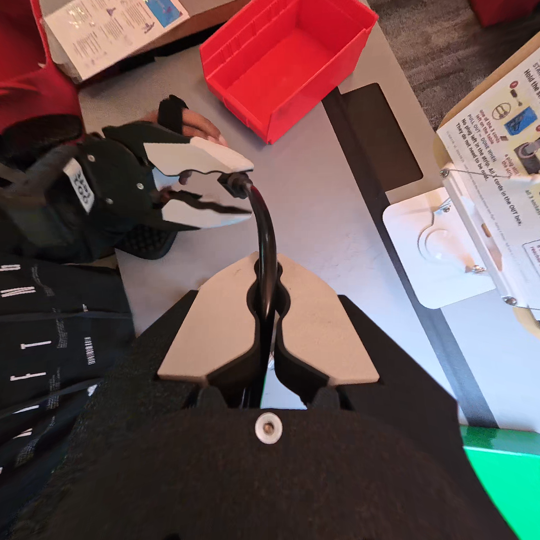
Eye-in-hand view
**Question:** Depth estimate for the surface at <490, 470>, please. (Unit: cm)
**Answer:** 40.0 cm

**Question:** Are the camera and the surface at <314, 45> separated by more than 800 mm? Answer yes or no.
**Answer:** no

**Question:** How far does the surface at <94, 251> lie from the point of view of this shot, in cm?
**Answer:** 44.8 cm

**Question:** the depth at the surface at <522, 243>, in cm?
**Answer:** 27.7 cm

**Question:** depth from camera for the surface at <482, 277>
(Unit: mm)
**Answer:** 446 mm

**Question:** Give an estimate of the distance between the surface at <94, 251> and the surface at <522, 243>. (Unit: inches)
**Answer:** 26.7 in

